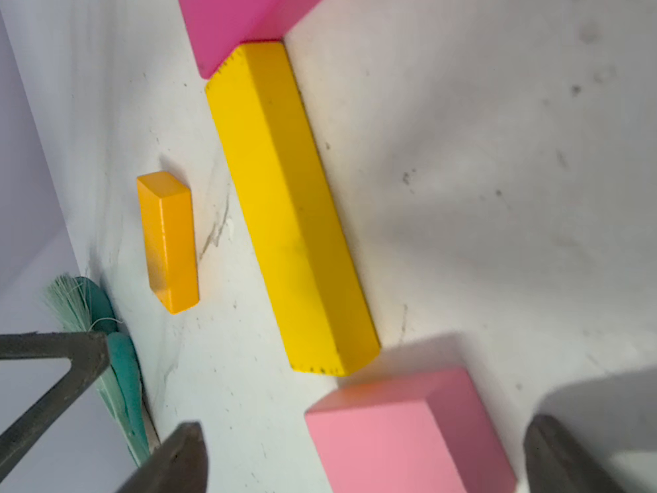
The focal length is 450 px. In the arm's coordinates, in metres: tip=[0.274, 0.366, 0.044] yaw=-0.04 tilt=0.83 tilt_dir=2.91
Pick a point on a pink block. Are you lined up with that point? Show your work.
Pink block: pixel (409, 452)
Spot straight below the gripper: (413, 406)
Offset right in the image ~ 0.000 m
Offset up in the image ~ -0.013 m
Image right, in the arm's axes = (cos(yaw), sin(yaw)) = (cos(-0.04), sin(-0.04)) = (0.999, -0.040)
Image up, in the arm's axes = (-sin(yaw), cos(yaw)) = (0.040, 0.999)
Move = offset right * image right + offset up * image up = 0.000 * (0.999, -0.040) + (-0.013) * (0.040, 0.999) = (-0.001, -0.013) m
New position = tip + move = (0.274, 0.366) + (-0.001, -0.013) = (0.273, 0.353) m
Length of the move = sqrt((-0.001)**2 + (-0.013)**2) = 0.013 m
Lined up (within 0.02 m)? 0.013 < 0.02, so yes
